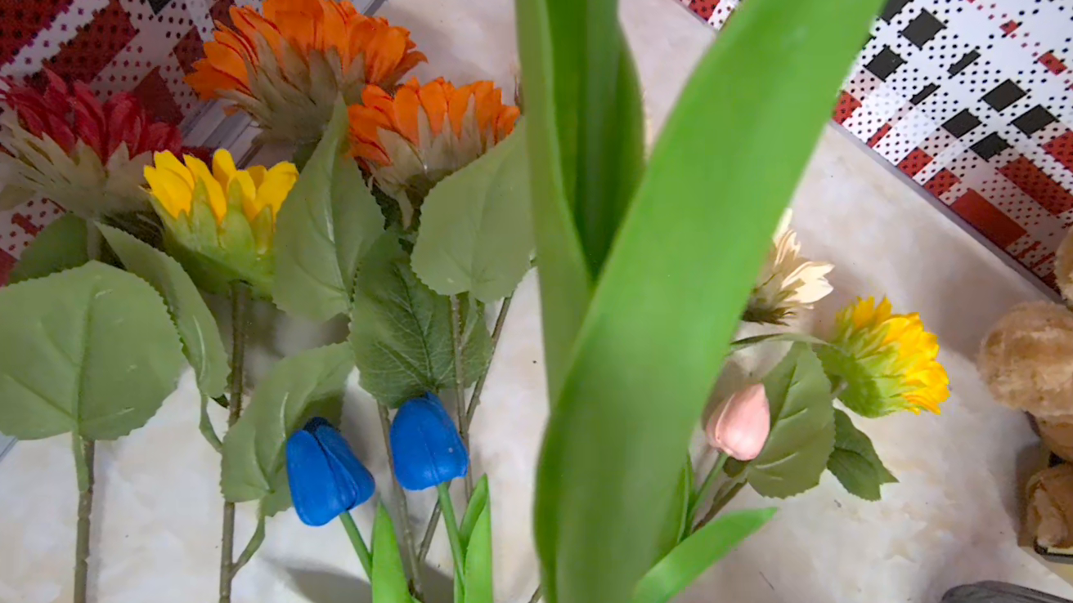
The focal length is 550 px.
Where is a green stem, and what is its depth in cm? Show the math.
Location: (353, 532)
Edges: (343, 512), (371, 571)
Size in the image = √((371 - 343)² + (571 - 512)²) = 65 px
Real size ≈ 2.9 cm
Distance = focal length · real size / size in the image = 550 · 2.9 / 65 = 24.5 cm
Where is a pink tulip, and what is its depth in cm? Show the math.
Location: (740, 419)
Edges: (724, 453), (762, 385)
Size in the image = √((762 - 724)² + (453 - 385)²) = 78 px
Real size ≈ 4.3 cm
Distance = focal length · real size / size in the image = 550 · 4.3 / 78 = 30.3 cm
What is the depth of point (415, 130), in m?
0.25
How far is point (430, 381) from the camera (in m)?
0.28
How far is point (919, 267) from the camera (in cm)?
43.5
